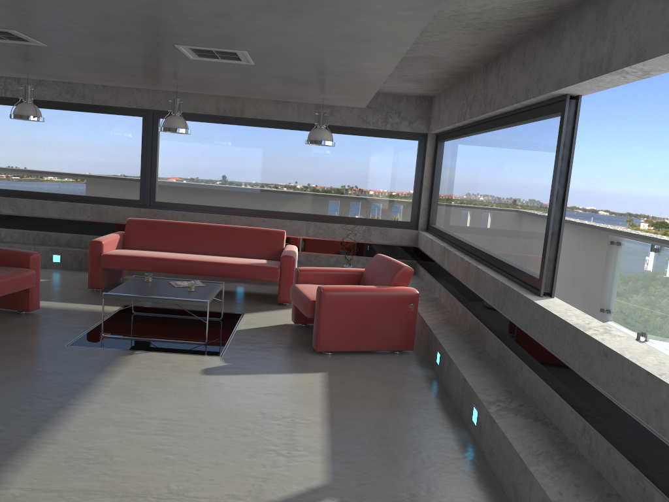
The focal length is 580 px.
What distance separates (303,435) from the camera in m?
3.91

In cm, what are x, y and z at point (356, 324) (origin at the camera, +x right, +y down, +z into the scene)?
(21, 71, 563)

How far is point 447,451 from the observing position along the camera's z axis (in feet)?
12.6

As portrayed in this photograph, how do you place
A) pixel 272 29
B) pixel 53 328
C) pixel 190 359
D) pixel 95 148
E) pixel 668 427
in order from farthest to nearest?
pixel 95 148
pixel 53 328
pixel 190 359
pixel 272 29
pixel 668 427

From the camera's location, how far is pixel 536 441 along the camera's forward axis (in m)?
3.41

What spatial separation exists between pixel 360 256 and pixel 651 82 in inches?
529

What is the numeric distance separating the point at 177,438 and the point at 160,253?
4.22 meters

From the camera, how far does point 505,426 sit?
3589 mm

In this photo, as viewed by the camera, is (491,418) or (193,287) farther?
(193,287)

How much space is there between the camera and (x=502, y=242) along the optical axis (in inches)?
219

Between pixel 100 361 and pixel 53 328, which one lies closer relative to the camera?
pixel 100 361

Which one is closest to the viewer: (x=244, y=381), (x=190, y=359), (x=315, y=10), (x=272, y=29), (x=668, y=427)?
(x=668, y=427)

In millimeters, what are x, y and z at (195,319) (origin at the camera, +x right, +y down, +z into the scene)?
(-1563, 772, 6493)

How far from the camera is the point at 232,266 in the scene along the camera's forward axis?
24.0 feet

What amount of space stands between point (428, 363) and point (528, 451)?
237cm

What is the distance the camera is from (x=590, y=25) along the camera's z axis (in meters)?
3.62

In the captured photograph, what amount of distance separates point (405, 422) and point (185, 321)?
3077 millimetres

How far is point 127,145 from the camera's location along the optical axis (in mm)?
8859

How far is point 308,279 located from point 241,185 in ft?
10.1

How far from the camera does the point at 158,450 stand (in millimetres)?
3547

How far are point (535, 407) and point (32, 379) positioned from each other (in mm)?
3728

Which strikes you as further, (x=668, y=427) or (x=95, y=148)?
(x=95, y=148)

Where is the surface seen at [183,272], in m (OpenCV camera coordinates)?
(-1.90, 0.28, 7.29)
